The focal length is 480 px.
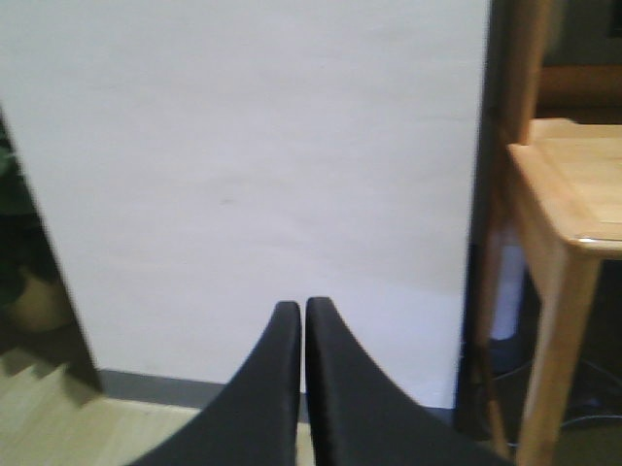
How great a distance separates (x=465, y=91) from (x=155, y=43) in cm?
51.5

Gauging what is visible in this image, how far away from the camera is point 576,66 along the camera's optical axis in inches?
35.88

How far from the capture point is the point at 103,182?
0.983 meters

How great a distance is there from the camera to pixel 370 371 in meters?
0.085

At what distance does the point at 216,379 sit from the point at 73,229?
1.598ft

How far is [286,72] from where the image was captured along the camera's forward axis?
0.802 metres

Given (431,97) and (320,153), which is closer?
(431,97)

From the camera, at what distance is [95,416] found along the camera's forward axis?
129.7 centimetres

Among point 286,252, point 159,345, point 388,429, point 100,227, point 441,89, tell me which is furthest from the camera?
point 159,345

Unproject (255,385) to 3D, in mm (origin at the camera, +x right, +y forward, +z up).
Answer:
(-8, 80, -28)

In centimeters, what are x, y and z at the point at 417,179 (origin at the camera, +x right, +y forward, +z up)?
(20.2, 84.2, 6.0)

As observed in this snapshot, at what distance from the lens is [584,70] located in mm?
911

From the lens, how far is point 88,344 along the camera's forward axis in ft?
4.070

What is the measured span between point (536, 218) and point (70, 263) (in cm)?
97.0

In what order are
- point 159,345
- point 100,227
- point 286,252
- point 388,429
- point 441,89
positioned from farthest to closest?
point 159,345 → point 100,227 → point 286,252 → point 441,89 → point 388,429

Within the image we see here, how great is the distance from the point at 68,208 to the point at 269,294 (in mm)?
467

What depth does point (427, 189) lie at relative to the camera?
2.779 ft

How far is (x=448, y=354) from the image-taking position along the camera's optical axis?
100.5 centimetres

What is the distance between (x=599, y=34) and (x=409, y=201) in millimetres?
470

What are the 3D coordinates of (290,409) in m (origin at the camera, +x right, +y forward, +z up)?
(-0.002, 0.073, -0.029)

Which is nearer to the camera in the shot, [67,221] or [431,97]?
[431,97]

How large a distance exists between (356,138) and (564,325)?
42.0cm

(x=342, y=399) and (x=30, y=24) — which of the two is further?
(x=30, y=24)
